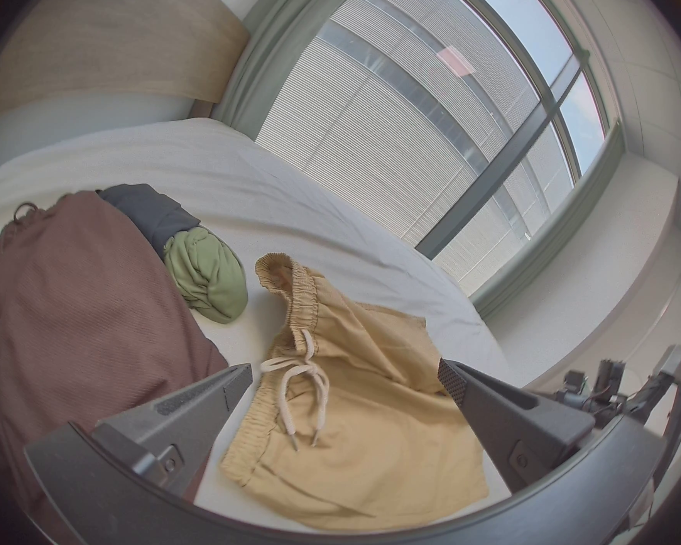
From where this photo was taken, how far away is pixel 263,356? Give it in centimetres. It's about 21.9 centimetres away.
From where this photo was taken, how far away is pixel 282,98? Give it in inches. Somewhere near 33.5 inches.
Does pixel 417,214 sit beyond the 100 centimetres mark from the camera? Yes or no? Yes.
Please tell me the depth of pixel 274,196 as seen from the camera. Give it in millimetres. The depth is 529 millimetres.
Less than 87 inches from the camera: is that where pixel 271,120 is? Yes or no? Yes.
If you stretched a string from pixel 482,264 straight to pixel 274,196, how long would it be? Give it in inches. Estimated: 69.3 inches.
